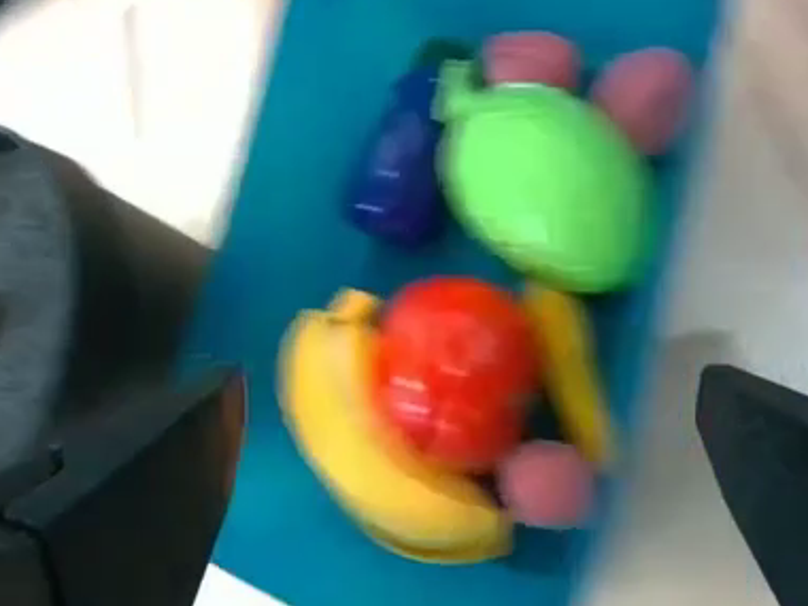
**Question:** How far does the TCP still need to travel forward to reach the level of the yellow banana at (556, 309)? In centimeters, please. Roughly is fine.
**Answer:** 9 centimeters or so.

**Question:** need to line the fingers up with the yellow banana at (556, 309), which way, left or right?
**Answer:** Right!

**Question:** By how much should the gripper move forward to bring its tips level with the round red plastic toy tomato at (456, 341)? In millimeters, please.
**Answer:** 82 millimeters along the approach axis.

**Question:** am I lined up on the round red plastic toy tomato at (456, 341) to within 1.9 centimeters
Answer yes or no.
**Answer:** No

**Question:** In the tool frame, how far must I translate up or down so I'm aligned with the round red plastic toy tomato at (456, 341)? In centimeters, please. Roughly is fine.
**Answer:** Shift 3 centimeters down.

